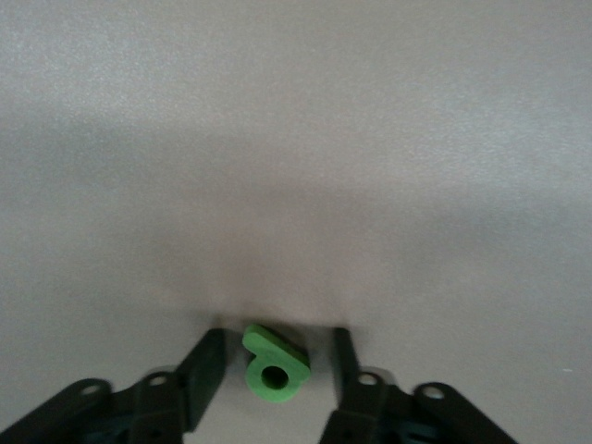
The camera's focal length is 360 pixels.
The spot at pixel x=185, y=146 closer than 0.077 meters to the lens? Nope.
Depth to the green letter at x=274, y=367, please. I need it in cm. Close to 15.4 centimeters.
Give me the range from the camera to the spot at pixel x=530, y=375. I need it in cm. 15.8 centimeters from the camera.
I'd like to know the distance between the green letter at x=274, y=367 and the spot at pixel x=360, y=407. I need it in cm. approx 6.4 centimeters
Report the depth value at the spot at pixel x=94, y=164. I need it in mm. Looks like 138 millimeters.
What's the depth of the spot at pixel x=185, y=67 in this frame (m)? The spot at pixel x=185, y=67 sits about 0.131 meters away.
